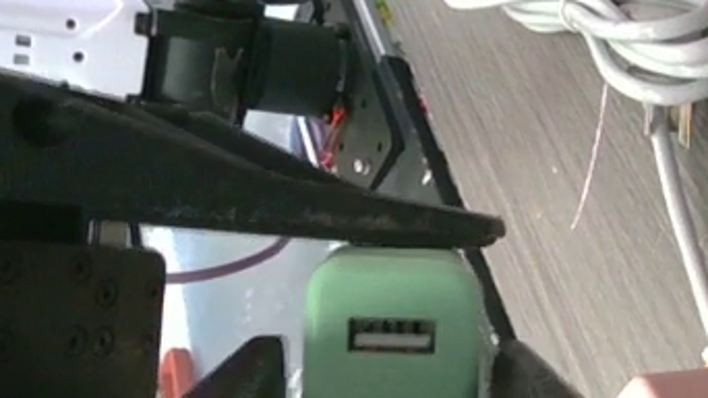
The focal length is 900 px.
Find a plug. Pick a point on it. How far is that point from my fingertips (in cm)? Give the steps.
Where the fingertips would meet: at (383, 356), depth ≈ 14.9 cm
Plug: at (396, 299), depth ≈ 12.6 cm
Forward = object depth - fingertip depth = 12.6 - 14.9 = -2.3 cm
Right of the fingertips ≈ 0.2 cm
Down from the fingertips ≈ -1.1 cm
Distance = √(forward² + right² + down²) = √((-2.3)² + 0.2² + (-1.1)²) = 2.6 cm
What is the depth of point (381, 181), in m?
0.558
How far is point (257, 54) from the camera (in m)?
0.561
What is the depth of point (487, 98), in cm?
46.7
